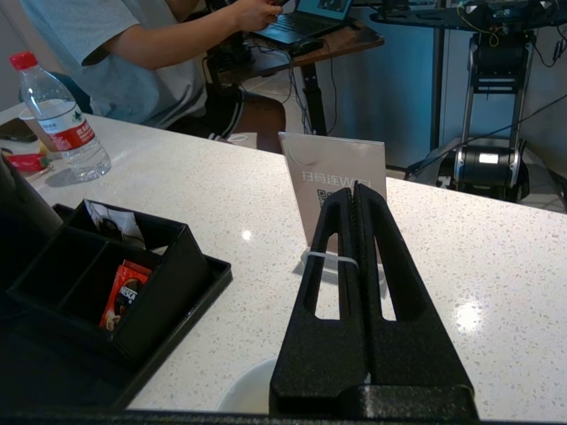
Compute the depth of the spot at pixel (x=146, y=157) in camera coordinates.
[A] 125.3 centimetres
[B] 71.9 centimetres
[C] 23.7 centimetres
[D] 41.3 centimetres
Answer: B
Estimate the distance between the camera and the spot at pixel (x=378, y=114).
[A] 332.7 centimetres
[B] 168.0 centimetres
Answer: B
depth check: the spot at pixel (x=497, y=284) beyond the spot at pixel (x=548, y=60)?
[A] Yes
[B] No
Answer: B
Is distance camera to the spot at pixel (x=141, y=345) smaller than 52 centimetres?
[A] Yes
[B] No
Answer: A
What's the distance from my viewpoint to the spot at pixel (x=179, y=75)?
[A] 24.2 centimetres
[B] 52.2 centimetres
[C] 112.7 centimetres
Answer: C
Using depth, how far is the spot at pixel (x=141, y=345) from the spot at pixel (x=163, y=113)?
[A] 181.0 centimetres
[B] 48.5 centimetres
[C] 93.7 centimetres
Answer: C
